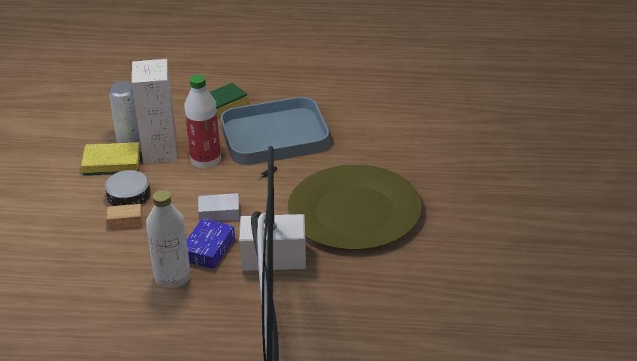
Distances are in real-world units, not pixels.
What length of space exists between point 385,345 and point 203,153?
23.76 inches

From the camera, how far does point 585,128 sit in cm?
244.2

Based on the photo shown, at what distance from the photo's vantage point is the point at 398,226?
2192 millimetres

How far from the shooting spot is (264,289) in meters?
1.790

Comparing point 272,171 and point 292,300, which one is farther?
point 292,300

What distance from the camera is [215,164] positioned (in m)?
2.372

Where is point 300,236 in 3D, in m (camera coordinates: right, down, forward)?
(-0.031, 0.098, 2.079)

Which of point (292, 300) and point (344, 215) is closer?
point (292, 300)

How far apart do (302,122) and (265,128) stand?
0.079 m

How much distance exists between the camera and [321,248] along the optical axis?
216.5 centimetres

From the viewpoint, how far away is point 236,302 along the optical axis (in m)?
2.058

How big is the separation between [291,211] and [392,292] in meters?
0.277

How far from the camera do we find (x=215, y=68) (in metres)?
2.660

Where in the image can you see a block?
[125, 216]

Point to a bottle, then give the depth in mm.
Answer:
(167,242), 2028 mm

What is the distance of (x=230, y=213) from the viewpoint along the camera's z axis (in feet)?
7.305

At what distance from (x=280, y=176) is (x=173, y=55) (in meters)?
0.529

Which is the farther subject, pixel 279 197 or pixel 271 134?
pixel 271 134

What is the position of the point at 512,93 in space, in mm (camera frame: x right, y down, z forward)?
(418, -187, 2550)
